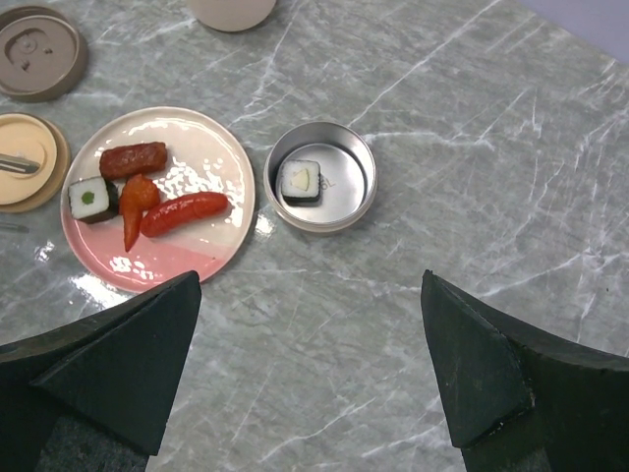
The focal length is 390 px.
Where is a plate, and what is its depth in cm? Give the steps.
Position in the image: (197, 148)
Edge pixels: (61, 216), (253, 180)
Size in pixels = √((253 - 61)² + (216 - 180)²) = 195 px
Actual size ≈ 20.9 cm
Distance from the camera = focal length × actual size / size in pixels = 390 × 20.9 / 195 = 41.8 cm
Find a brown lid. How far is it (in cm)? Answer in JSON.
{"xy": [39, 39], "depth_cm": 45.9}
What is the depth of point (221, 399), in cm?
39.4
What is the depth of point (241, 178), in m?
0.429
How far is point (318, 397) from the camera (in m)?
0.398
